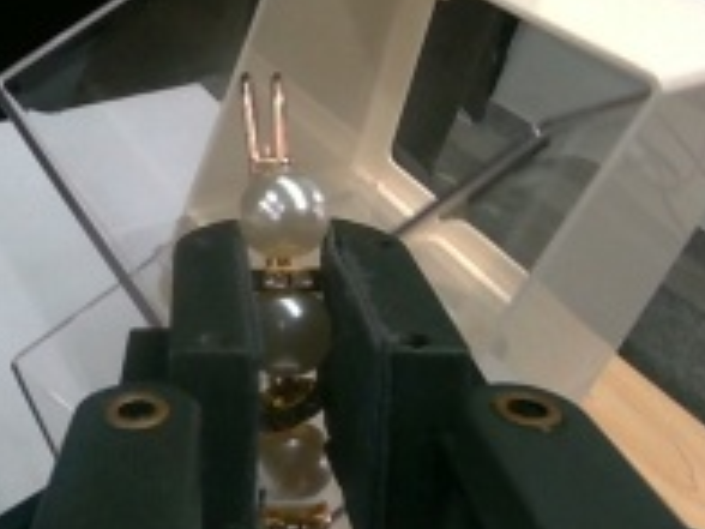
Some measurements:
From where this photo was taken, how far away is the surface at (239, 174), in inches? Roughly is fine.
It's roughly 12 inches from the lens.

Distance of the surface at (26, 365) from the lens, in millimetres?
Close to 292 millimetres.

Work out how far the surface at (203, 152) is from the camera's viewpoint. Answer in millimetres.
Close to 293 millimetres.

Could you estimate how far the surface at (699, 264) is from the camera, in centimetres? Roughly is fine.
Roughly 176 centimetres from the viewpoint.

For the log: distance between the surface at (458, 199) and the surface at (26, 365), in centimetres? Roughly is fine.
Looks like 20 centimetres.

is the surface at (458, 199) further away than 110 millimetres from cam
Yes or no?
Yes

